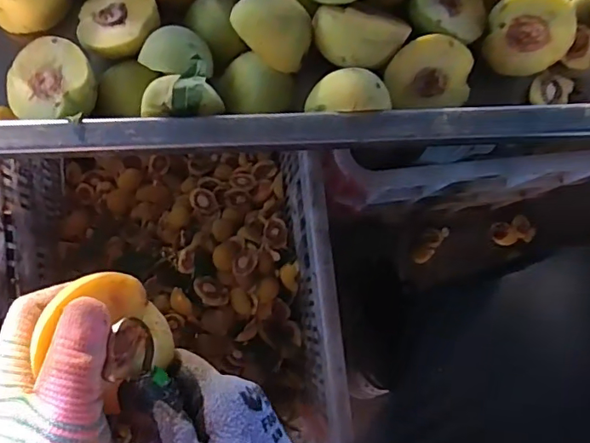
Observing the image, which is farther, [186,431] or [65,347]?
[186,431]

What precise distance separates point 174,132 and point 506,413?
11.91 inches

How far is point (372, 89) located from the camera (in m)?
0.364

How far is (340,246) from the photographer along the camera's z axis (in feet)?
2.626

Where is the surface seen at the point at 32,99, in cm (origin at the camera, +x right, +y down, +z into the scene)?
(-19.2, -9.0, 35.5)

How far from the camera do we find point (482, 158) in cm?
54.7

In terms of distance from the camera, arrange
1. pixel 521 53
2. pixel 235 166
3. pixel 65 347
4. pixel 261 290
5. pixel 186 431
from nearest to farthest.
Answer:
1. pixel 65 347
2. pixel 186 431
3. pixel 521 53
4. pixel 261 290
5. pixel 235 166

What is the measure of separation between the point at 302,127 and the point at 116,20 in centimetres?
16.4

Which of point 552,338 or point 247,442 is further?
point 552,338

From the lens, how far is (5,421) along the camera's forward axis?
0.696ft

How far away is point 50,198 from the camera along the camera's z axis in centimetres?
66.8

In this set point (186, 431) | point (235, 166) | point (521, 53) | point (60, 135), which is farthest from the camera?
point (235, 166)

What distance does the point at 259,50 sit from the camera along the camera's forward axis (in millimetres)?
374

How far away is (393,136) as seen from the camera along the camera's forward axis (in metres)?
0.366

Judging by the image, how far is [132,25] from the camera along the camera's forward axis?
1.216ft

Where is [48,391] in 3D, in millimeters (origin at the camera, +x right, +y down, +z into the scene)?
(-110, 76, 206)

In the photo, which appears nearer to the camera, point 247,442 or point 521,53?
point 247,442

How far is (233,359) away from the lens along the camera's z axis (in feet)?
1.999

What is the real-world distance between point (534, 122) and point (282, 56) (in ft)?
0.586

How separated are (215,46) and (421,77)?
0.154 meters

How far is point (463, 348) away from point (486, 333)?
0.020m

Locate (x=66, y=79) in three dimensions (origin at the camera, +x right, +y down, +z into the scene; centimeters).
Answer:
(-16.4, -10.2, 35.2)

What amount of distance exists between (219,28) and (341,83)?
0.344 feet
